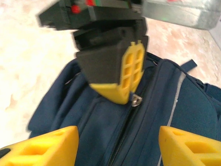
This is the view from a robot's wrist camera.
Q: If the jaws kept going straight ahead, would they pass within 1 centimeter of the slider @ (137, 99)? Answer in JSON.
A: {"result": false}
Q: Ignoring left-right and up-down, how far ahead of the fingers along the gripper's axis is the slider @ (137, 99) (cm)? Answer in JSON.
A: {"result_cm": 6.4}
